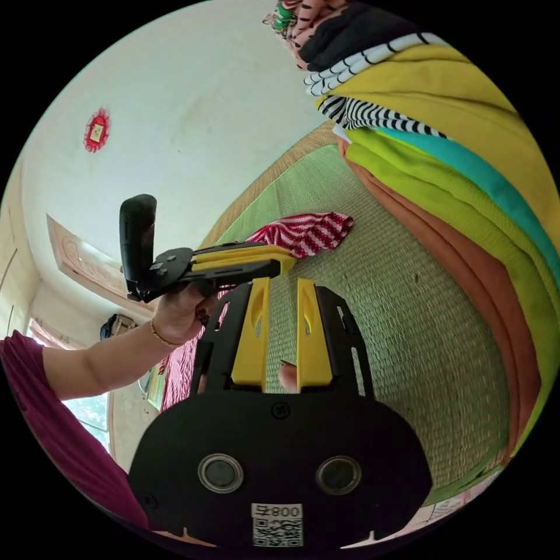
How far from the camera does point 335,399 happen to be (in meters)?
0.05

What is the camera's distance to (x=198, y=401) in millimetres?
44

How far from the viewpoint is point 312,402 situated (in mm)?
47

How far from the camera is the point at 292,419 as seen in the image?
4.2 centimetres

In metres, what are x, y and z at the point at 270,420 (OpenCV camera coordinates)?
(-0.004, 0.043, 0.042)

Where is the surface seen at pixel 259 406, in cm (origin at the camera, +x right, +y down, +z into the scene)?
(-0.8, 4.0, 4.5)

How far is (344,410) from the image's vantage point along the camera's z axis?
0.04 meters

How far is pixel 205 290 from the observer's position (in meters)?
0.15

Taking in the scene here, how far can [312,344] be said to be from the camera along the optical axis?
0.243ft

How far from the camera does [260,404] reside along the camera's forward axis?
0.150 ft

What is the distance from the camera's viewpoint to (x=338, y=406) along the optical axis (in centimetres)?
4.5
